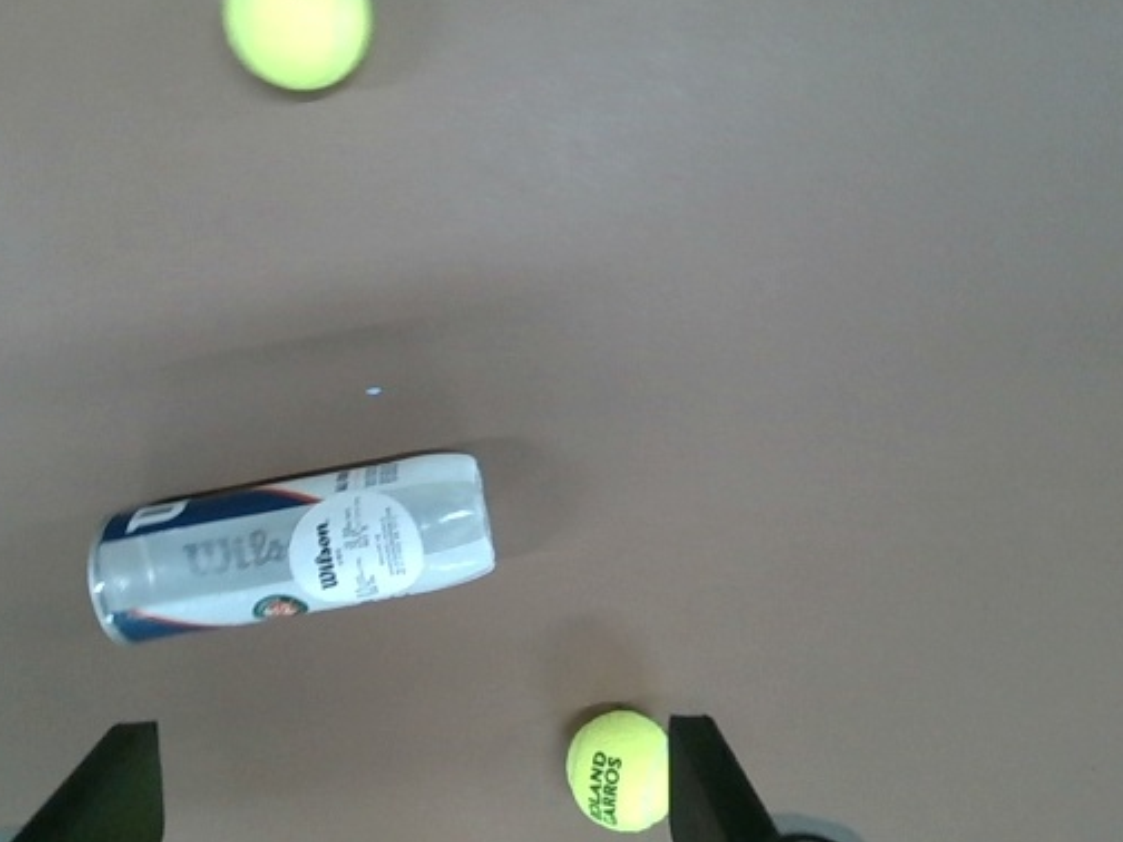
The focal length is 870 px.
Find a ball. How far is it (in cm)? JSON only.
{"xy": [616, 769], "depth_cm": 50.2}
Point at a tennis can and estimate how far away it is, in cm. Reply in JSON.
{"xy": [293, 549], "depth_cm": 45.4}
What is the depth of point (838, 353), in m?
0.500
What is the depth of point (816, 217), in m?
0.482
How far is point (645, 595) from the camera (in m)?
0.534
